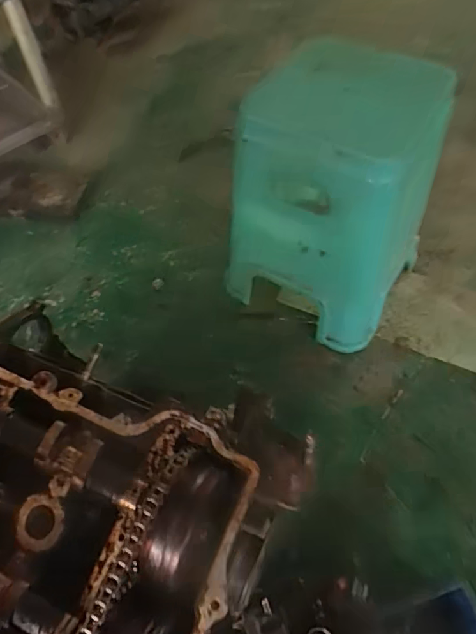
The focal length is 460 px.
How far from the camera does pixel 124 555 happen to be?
28.8cm

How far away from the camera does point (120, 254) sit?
3.901ft

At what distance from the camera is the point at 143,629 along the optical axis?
64.2 centimetres

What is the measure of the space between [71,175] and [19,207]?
17.5 centimetres

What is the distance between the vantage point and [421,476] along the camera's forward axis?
847mm

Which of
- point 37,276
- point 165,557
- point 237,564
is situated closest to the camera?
point 165,557

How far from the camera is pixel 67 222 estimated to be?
1.25 metres

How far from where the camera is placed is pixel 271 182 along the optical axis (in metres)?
0.87

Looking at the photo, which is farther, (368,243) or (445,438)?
(445,438)

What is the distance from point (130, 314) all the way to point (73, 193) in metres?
0.42

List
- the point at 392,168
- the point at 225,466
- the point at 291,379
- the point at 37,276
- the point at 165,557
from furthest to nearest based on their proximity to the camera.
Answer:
the point at 37,276, the point at 291,379, the point at 392,168, the point at 225,466, the point at 165,557

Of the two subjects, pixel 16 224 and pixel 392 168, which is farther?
pixel 16 224

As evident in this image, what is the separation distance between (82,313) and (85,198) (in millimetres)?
381

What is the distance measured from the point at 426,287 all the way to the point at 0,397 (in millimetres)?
946

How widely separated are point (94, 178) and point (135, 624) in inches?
43.17

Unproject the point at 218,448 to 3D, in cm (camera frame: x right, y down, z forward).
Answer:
(-1.5, 9.9, 34.9)

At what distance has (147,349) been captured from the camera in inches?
42.37

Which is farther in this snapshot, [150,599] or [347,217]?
[347,217]

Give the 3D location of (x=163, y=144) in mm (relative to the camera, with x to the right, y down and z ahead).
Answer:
(-225, -523, 1403)

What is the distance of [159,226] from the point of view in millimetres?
1218

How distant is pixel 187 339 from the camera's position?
1.07m

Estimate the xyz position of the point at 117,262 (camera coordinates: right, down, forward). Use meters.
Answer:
(-0.309, -0.139, 1.182)

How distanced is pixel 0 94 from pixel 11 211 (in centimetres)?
50.1
